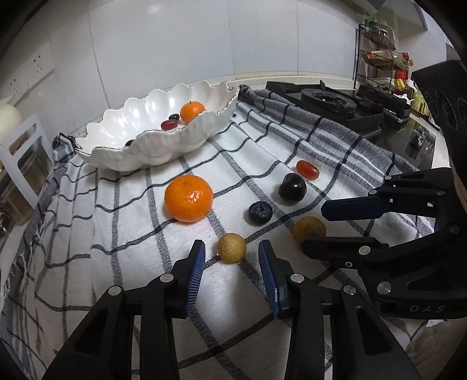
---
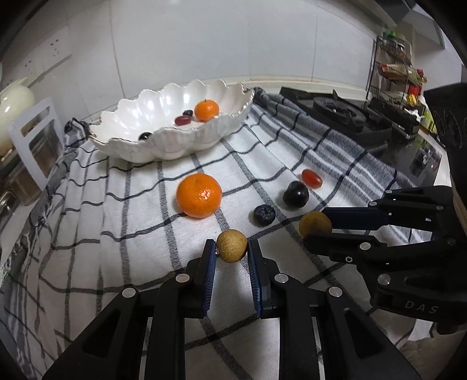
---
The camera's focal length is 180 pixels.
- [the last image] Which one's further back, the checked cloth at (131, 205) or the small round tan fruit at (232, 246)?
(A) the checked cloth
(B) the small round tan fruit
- (A) the checked cloth
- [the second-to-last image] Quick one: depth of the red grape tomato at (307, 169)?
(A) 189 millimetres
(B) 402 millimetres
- (A) 189 millimetres
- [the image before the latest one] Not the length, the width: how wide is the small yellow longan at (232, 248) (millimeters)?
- 22 millimetres
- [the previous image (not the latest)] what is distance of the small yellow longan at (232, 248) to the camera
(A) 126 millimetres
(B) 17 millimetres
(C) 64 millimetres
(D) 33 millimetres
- (A) 126 millimetres
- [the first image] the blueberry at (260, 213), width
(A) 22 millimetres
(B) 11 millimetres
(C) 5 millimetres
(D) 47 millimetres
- (A) 22 millimetres
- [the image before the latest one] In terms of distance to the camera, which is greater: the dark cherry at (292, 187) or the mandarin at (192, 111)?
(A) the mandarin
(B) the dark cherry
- (A) the mandarin
